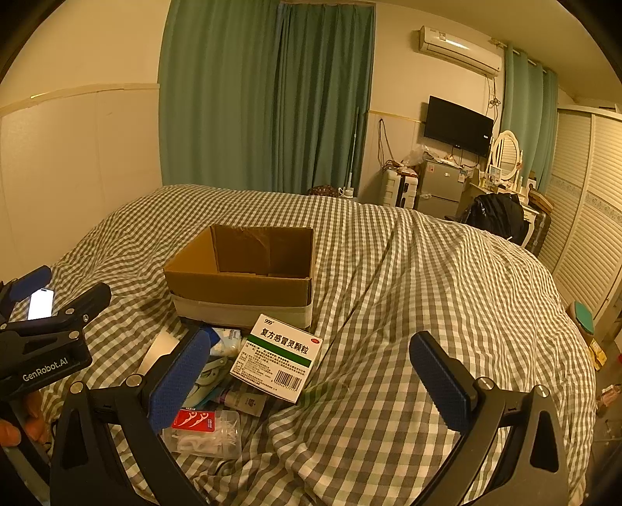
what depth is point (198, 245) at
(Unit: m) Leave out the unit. 0.410
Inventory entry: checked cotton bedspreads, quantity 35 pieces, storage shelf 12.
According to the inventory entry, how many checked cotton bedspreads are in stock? There are 35 pieces in stock.
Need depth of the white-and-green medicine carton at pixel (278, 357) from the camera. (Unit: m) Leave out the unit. 0.232
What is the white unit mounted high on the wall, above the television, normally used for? It is an air conditioner, used to cool or heat the room.
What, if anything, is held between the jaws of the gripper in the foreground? Nothing at all
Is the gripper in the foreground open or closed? The gripper is open.
